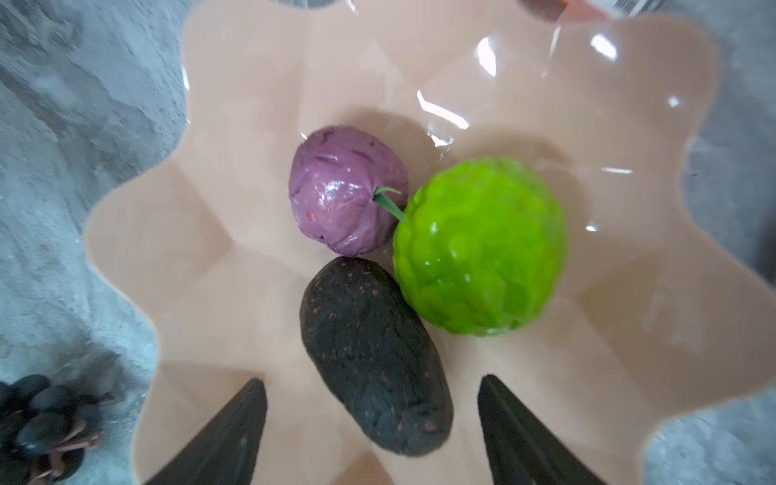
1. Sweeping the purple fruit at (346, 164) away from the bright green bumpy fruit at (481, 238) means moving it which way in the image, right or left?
left
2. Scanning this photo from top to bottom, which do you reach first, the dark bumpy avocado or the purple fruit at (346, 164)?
the purple fruit
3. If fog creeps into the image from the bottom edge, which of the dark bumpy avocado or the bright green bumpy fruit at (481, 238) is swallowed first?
the dark bumpy avocado
